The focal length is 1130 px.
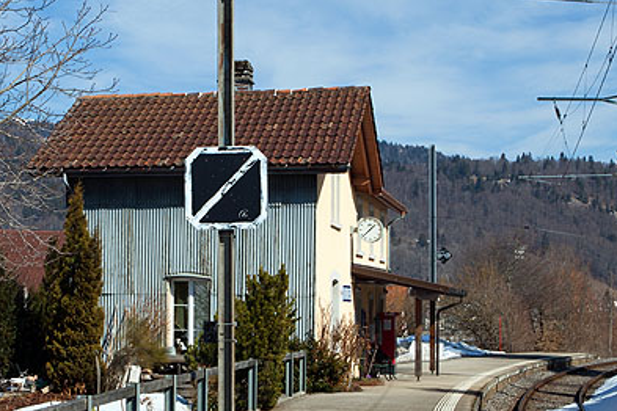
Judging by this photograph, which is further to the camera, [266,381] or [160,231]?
[160,231]

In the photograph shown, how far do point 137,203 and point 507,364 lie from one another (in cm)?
1625

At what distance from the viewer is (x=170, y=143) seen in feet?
89.0

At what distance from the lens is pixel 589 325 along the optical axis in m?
70.0

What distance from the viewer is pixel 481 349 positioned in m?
50.7

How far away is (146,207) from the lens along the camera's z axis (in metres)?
27.1

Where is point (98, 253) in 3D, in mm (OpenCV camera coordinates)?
(-4311, 983, 22839)

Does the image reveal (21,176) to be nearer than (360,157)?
Yes

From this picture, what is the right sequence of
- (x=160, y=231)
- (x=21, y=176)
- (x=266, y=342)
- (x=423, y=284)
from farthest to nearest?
(x=423, y=284) > (x=160, y=231) > (x=266, y=342) > (x=21, y=176)

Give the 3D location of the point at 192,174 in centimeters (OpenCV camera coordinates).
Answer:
(-121, -32, 1161)

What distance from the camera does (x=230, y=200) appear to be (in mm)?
11589

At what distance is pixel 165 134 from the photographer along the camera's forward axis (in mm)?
27566

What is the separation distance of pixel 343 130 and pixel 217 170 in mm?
15255

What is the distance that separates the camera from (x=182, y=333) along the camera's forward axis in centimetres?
2670

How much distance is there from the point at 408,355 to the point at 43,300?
1959cm

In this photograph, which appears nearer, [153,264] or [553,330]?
[153,264]

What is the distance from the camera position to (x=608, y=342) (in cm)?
6526

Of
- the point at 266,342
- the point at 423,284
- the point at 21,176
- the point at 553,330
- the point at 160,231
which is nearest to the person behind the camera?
the point at 21,176

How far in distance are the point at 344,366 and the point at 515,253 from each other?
165ft

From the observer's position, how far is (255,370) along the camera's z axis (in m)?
17.0

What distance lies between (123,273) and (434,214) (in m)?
18.1

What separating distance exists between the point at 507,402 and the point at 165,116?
11.0 metres

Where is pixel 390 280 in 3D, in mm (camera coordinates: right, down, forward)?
(2307, 2130, 32413)
